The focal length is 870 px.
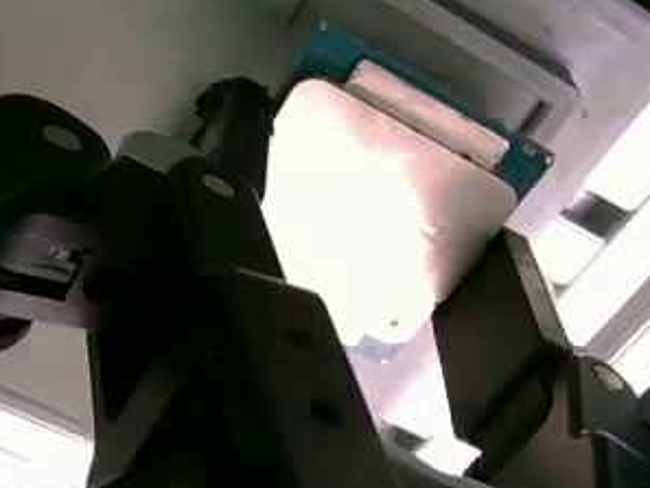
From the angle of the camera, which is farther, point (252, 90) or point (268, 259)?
point (252, 90)

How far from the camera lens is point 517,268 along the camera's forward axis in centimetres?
14.4

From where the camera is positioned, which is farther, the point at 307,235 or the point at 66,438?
the point at 66,438

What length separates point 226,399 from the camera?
8.3 centimetres

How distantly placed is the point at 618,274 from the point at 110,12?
125mm

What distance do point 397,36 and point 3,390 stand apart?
0.469ft

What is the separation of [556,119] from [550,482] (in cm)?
7.7

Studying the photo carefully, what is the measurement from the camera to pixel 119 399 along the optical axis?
10.5 cm

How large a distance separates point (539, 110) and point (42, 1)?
9.5cm

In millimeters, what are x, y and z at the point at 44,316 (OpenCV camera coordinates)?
(-34, 9, 105)

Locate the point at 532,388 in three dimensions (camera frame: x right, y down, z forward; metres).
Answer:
(0.031, 0.021, 0.129)

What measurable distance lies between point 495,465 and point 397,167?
0.05 meters

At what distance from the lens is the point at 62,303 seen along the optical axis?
0.347 ft

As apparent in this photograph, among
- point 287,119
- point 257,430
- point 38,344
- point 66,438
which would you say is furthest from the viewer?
point 66,438

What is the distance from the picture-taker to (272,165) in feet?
0.47

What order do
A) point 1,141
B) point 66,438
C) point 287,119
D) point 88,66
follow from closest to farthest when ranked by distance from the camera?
point 1,141, point 287,119, point 88,66, point 66,438

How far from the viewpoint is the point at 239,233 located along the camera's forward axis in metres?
0.11

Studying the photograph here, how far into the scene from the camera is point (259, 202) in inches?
4.55

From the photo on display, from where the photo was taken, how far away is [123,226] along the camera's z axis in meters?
0.11

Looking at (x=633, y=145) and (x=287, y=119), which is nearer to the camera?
(x=287, y=119)

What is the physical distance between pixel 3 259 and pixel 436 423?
0.484 feet

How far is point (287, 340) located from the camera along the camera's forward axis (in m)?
0.09

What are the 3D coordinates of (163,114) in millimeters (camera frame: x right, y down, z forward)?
(-33, -26, 175)
